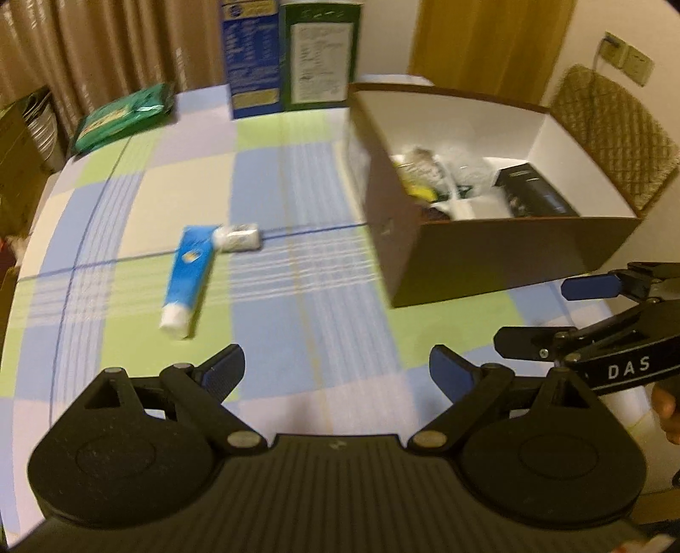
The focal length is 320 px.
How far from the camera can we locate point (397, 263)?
26.0 centimetres

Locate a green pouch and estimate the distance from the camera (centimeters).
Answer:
[123,114], 41.8 centimeters

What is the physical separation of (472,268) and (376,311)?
0.098 meters

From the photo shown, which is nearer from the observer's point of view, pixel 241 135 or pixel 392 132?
pixel 392 132

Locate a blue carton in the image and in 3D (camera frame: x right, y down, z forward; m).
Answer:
[250,55], at (-0.133, -0.333, 0.390)

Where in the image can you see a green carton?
(323, 52)

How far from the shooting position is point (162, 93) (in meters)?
0.467

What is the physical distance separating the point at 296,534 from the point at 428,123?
0.456 m

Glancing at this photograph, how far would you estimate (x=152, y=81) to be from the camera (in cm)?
104.2

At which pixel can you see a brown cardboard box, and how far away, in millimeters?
[488, 255], 247 millimeters

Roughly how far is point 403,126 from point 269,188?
199 millimetres

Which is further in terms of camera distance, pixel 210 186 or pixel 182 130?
pixel 182 130

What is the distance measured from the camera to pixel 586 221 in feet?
0.754

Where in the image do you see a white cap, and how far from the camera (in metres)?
[176,319], 0.253 metres

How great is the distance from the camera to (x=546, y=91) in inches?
28.00

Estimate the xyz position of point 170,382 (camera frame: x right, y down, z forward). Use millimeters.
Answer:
(-49, 33, 81)

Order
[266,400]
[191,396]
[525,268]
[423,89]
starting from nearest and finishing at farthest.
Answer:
[191,396] < [266,400] < [525,268] < [423,89]

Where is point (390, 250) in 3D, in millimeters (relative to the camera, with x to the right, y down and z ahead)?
(47, -19, 278)

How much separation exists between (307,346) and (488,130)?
1.338ft

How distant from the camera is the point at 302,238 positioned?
34.4 cm

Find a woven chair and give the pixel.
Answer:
[611, 137]

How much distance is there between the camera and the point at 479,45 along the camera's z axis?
0.583 meters

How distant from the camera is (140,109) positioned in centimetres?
42.8
